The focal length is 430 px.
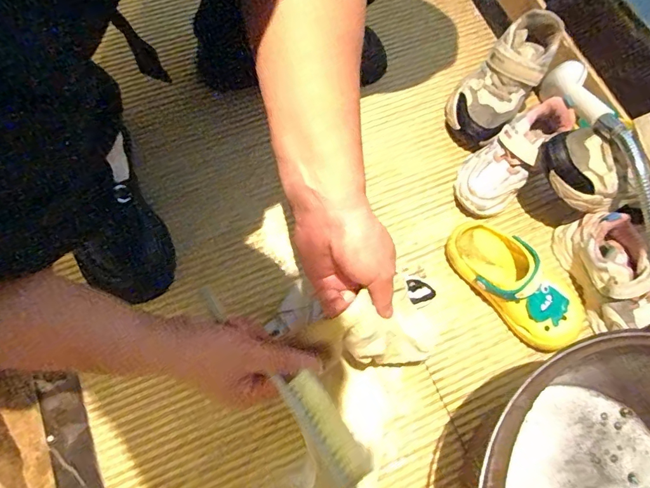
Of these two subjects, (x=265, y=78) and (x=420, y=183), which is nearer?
(x=265, y=78)

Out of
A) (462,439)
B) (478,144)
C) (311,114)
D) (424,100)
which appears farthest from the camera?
(424,100)

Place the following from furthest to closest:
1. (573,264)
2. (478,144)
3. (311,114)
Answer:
1. (478,144)
2. (573,264)
3. (311,114)

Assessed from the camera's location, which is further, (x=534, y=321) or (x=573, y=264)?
(x=573, y=264)

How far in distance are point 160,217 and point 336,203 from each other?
0.29 meters

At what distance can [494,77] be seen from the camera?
549 mm

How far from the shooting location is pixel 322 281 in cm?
36.7

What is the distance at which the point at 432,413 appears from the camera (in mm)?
465

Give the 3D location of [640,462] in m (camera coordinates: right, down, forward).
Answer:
(0.305, 0.212, 0.397)

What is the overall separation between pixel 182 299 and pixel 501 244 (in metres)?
0.38

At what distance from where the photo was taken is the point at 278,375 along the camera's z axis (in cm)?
35.0

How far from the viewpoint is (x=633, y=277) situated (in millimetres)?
432

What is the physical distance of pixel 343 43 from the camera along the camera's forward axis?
29.9 cm

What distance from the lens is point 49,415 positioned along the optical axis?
1.589 feet

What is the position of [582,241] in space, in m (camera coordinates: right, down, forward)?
(0.296, -0.003, 0.476)

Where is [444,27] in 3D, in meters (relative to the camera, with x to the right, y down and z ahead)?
(0.184, -0.334, 0.651)

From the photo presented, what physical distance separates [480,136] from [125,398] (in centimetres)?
52.4

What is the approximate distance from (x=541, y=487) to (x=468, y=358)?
0.14 m

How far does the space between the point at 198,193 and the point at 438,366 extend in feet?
1.15

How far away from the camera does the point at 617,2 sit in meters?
0.56

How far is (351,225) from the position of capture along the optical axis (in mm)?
320

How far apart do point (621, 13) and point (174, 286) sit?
68.5 centimetres
